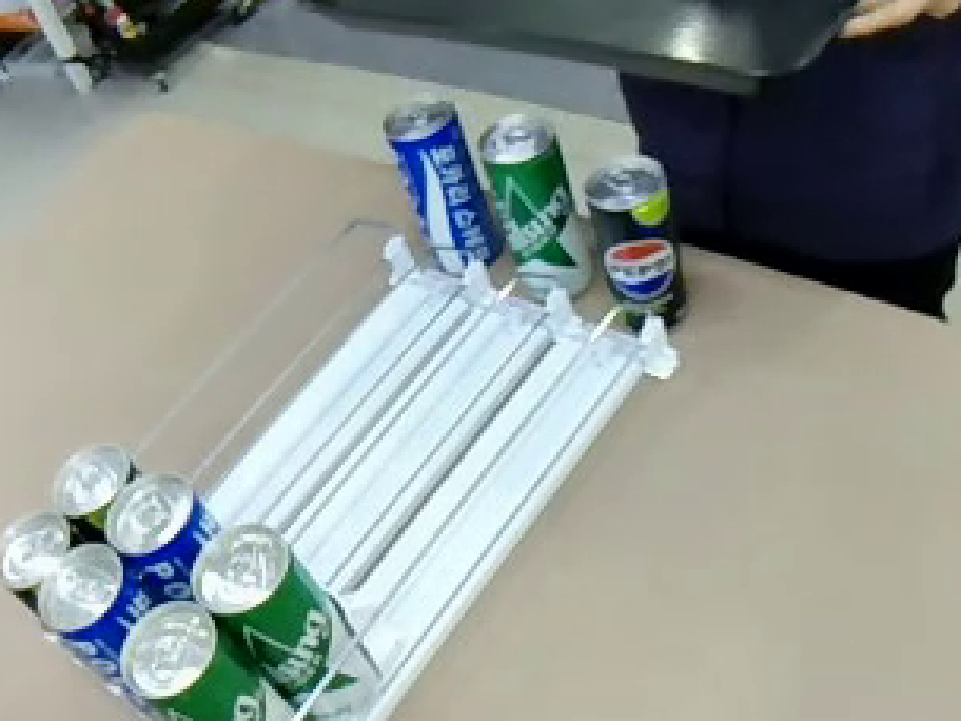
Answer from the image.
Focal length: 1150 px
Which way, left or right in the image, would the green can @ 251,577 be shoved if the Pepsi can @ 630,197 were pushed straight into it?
Left
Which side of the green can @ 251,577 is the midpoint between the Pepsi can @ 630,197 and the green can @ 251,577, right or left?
Right
